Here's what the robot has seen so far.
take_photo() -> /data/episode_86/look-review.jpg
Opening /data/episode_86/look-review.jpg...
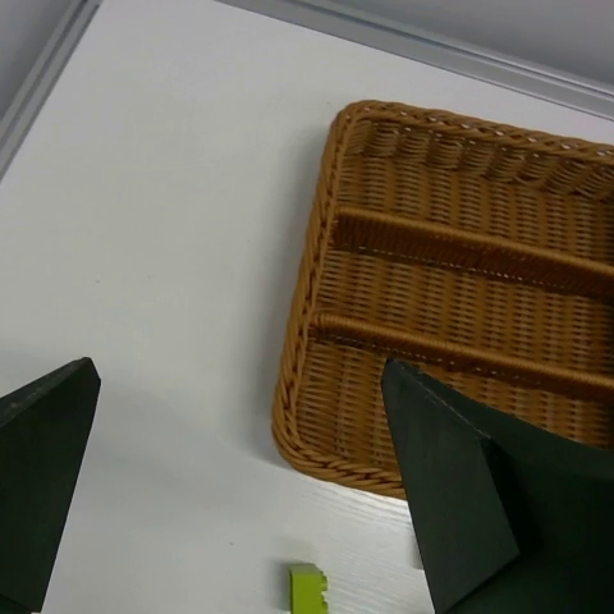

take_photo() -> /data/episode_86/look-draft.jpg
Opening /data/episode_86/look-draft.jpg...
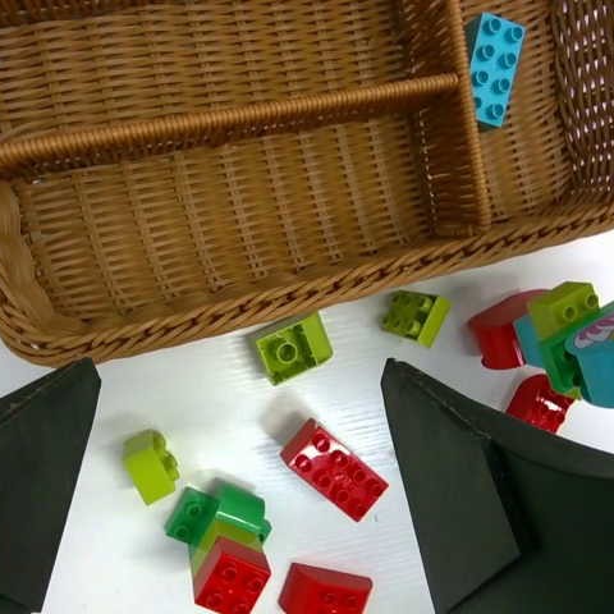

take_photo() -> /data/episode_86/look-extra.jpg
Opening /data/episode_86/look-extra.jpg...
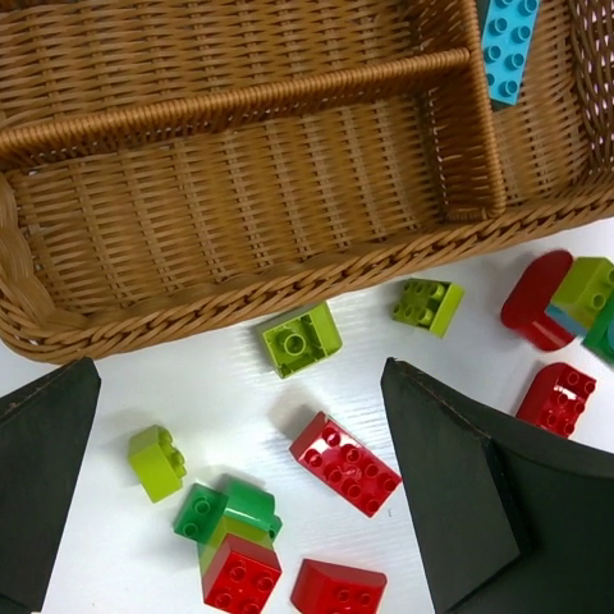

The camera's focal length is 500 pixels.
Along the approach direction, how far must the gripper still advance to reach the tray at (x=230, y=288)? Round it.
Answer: About 0.09 m.
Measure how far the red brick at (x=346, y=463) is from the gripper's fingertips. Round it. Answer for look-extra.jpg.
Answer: About 0.18 m.
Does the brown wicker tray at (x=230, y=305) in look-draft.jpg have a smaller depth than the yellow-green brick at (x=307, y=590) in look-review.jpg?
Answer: Yes.
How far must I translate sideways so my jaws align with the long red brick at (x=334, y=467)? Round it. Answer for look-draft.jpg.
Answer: 0.05 m right.
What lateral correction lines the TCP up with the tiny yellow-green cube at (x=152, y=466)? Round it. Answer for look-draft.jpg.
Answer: 0.06 m left.
